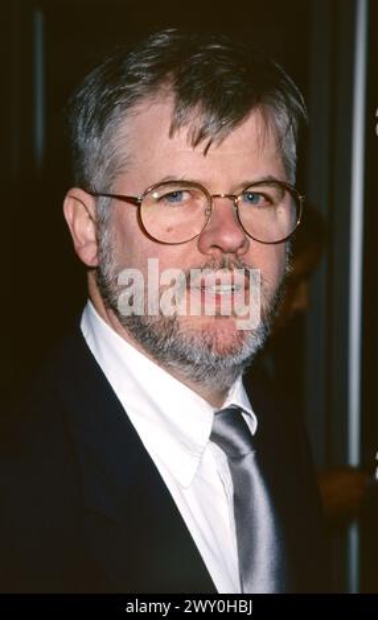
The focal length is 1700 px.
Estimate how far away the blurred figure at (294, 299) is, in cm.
180.0
